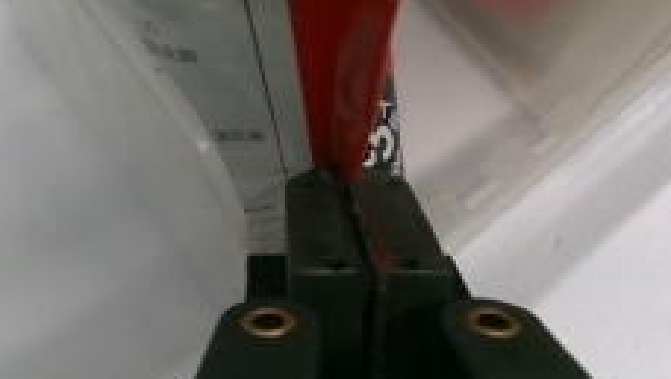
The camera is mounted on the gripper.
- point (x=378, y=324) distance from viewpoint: 8.0 cm.
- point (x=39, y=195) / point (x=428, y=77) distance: 11.3 cm.
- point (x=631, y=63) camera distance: 16.2 cm.
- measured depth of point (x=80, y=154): 16.2 cm.
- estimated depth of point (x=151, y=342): 14.8 cm.
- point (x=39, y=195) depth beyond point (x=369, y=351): 7.3 cm.
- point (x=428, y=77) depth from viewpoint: 19.2 cm.
